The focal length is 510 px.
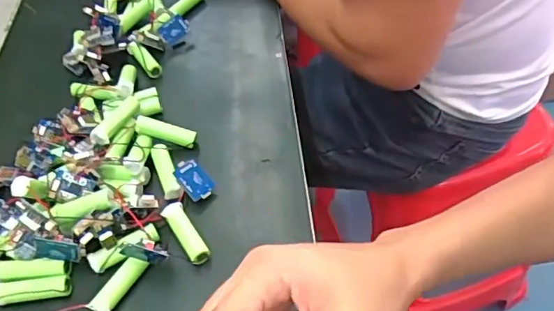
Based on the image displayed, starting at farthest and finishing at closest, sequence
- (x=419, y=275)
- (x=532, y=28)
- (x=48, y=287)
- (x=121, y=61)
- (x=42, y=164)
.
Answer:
(x=532, y=28), (x=121, y=61), (x=42, y=164), (x=48, y=287), (x=419, y=275)

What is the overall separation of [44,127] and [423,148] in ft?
1.468

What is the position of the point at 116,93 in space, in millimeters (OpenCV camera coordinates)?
(-144, -56, 461)

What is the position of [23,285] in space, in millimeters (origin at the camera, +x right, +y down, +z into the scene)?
(-173, 89, 348)

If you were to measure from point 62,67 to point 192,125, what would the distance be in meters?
0.172

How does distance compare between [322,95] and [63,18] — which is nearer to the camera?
[63,18]

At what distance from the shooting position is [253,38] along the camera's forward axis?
52.6 cm

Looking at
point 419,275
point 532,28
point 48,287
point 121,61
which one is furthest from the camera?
point 532,28

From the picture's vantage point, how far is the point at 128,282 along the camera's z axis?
348 millimetres

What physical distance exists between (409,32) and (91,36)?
0.291 meters

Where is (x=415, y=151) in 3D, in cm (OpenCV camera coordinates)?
(18.0, -0.5, 66.4)

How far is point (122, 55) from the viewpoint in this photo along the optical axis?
50.0 centimetres

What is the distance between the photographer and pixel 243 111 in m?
0.454

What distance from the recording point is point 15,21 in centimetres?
58.8

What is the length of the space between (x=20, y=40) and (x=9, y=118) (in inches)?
5.23

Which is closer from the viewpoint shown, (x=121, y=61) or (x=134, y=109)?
(x=134, y=109)

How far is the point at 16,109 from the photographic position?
0.487m

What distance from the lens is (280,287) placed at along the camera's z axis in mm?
247

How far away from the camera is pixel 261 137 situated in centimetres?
43.6

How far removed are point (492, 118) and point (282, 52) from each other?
0.953ft

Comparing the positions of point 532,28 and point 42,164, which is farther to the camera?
point 532,28

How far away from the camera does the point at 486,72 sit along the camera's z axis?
1.902 ft

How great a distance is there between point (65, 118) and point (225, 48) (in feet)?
0.592
